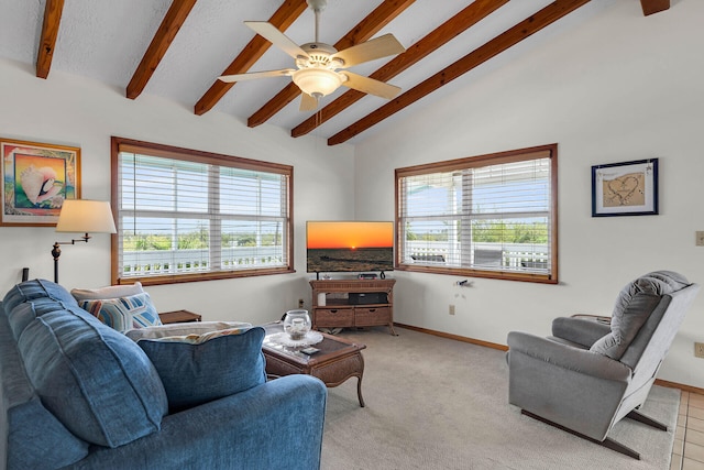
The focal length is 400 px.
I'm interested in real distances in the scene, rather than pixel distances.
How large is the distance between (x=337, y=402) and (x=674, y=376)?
107 inches

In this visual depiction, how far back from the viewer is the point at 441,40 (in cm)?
336

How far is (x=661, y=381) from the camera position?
3.23 meters

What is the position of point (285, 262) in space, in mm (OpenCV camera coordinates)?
(-829, 342, 4949)

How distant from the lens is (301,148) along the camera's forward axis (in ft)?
16.5

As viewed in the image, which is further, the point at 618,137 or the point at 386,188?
the point at 386,188

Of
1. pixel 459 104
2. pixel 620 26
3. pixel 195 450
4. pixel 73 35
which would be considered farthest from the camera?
pixel 459 104

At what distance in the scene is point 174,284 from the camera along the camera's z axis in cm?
389

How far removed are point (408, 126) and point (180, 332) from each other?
13.3 ft

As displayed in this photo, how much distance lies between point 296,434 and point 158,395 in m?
0.50

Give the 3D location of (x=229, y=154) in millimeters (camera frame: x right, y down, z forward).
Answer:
(-1337, -875, 4332)

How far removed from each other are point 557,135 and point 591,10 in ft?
3.53

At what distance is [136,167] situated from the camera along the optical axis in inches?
147

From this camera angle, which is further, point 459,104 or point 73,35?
point 459,104

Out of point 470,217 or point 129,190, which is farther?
point 470,217

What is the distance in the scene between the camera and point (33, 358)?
1127mm

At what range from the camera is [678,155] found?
3.16 m

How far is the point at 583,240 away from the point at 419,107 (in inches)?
91.6

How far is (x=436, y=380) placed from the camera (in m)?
3.28

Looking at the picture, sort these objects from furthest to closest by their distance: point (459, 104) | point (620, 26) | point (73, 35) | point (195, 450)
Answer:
point (459, 104) → point (620, 26) → point (73, 35) → point (195, 450)

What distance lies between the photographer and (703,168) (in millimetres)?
3057

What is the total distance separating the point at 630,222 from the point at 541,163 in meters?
0.96

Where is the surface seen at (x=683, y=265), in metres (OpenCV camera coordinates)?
(2.62, 0.24, 3.14)
